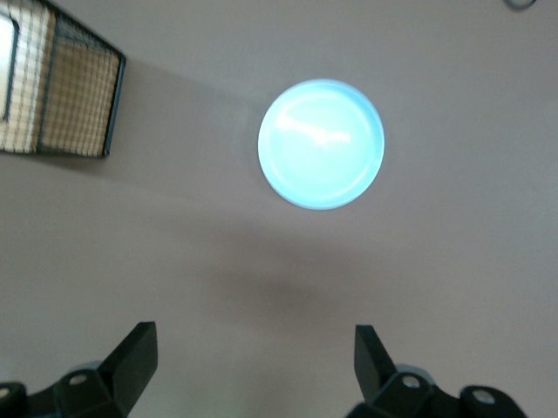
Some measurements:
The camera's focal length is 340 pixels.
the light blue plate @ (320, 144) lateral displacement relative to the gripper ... Right by 7.3 cm
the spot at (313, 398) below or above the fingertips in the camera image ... Below
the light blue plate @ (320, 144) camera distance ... 50.9 cm
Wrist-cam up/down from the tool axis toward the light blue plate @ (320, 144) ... Up
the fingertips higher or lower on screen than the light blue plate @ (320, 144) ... Lower
